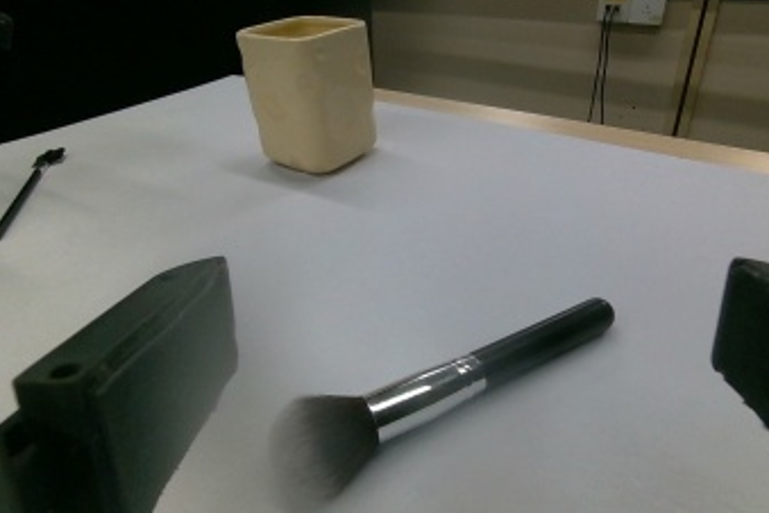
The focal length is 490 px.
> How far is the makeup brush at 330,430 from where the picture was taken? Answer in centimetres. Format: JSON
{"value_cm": 17.5}
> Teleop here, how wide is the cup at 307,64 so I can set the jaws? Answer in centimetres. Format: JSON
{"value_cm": 9.6}
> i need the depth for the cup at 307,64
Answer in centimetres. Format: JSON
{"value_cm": 35.2}
